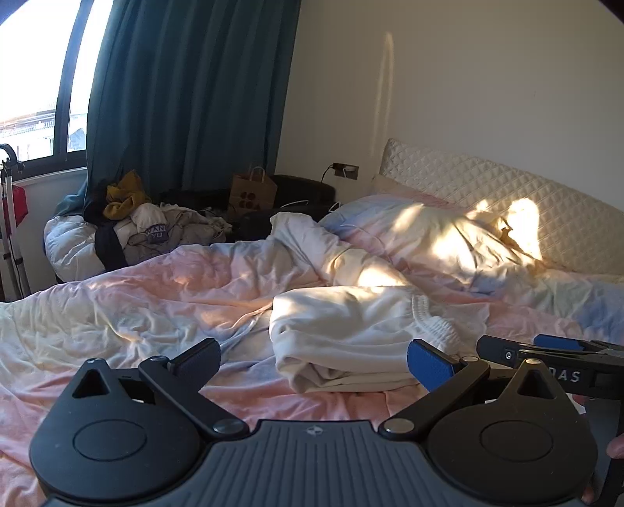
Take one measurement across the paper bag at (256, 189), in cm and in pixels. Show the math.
True size ≈ 32.7 cm
Edge pixels: (228, 199), (275, 184)
Size in pixels = sqrt((275 - 228)^2 + (199 - 184)^2) = 49 px
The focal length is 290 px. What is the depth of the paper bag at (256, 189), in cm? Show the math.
Depth = focal length * true size / size in pixels = 290 * 32.7 / 49 = 193.5 cm
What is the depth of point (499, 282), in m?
0.87
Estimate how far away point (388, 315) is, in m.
0.60
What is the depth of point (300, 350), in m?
0.47
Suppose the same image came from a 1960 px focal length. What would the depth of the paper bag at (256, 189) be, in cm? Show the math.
Depth = focal length * true size / size in pixels = 1960 * 32.7 / 49 = 1308.0 cm
